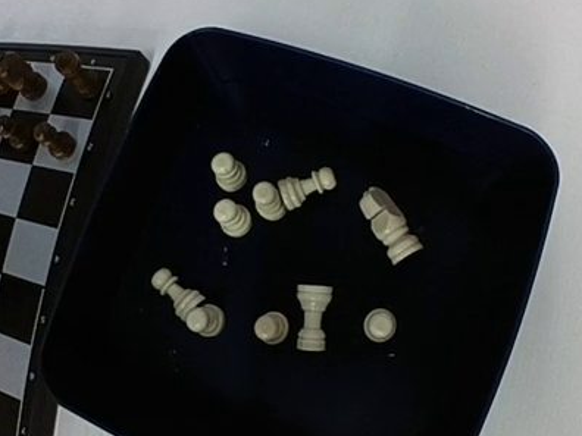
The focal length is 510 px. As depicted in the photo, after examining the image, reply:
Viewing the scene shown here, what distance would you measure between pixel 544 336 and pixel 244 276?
0.156 meters

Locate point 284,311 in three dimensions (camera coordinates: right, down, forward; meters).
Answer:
(-0.003, 0.046, 0.246)

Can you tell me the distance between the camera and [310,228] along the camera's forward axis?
0.253m

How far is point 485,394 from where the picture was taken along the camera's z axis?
0.577 feet

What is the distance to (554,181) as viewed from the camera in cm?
18.5

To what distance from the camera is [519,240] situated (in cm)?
20.9

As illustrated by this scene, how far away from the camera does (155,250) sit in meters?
0.261

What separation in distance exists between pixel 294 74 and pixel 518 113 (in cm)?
12.5

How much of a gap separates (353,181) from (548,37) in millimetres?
152

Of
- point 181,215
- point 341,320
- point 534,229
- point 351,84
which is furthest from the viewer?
point 181,215

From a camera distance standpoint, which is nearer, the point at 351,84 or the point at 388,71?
the point at 351,84

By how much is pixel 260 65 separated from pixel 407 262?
0.397ft

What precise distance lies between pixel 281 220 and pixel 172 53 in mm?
98

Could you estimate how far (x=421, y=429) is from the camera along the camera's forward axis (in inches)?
8.81

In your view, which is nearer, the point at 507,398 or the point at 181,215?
the point at 507,398

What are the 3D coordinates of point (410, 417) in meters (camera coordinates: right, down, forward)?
(0.057, 0.096, 0.226)

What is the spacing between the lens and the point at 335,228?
0.251m

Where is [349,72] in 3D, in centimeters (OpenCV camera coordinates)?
(2.4, -6.3, 21.2)

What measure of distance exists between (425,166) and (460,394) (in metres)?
0.115

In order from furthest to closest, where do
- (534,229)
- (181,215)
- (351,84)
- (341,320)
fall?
(181,215)
(341,320)
(351,84)
(534,229)

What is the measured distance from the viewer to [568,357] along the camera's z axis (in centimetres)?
22.3

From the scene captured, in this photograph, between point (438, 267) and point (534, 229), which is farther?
point (438, 267)

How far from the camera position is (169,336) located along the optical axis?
24.9cm
